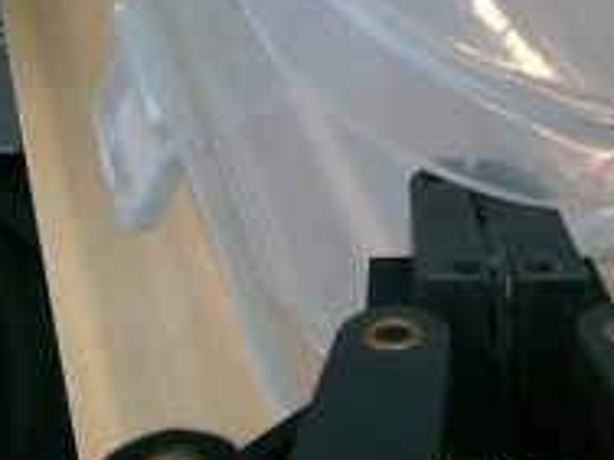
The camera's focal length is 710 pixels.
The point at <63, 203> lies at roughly 0.354 m from the camera.
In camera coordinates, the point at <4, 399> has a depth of 0.310 m.
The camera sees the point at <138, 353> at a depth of 0.306 m.
